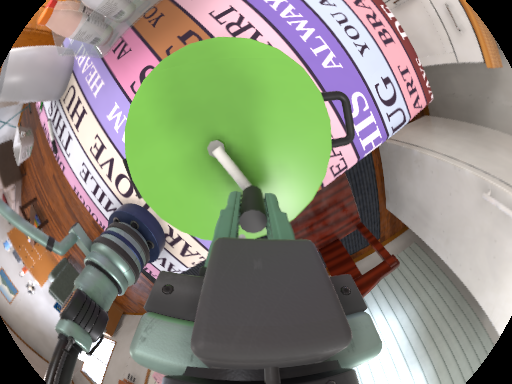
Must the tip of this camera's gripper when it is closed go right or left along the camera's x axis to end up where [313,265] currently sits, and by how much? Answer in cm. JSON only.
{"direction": "right", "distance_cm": 1.8}

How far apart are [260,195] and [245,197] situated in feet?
0.050

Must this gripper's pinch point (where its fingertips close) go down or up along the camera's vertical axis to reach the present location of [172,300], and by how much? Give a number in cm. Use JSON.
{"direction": "down", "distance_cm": 2.9}

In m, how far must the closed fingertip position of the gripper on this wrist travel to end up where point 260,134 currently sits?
0.068

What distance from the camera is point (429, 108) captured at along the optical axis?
0.837 meters

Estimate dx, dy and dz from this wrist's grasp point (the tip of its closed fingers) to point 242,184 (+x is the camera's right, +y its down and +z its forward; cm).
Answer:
(-1.0, -1.5, 0.4)

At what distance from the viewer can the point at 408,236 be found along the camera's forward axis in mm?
1290

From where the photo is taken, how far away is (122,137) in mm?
301

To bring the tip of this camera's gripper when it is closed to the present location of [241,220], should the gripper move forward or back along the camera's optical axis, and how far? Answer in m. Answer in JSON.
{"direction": "back", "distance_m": 0.038}

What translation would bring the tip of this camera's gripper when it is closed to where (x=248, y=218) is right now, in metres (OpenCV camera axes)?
(-0.002, 0.013, -0.038)

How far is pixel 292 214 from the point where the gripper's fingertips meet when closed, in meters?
0.066

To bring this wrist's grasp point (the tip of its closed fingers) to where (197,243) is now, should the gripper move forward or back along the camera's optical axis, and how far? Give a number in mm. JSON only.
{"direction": "forward", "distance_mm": 249}

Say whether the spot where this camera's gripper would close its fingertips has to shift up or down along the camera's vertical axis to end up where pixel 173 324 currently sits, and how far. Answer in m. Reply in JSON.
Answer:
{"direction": "down", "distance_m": 0.032}

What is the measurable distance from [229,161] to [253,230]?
0.233 feet

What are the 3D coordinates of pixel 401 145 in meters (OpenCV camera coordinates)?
(0.898, -0.287, 0.760)

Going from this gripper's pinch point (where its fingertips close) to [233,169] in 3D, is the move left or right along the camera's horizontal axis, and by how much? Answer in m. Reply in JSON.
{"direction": "left", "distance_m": 0.019}

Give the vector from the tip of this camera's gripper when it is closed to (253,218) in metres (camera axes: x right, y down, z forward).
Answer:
(0.002, 0.013, -0.038)

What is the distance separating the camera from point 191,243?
0.418 meters

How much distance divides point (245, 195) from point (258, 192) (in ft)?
0.045

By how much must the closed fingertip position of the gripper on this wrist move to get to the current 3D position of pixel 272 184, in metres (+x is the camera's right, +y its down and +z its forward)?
(0.022, -0.016, 0.023)
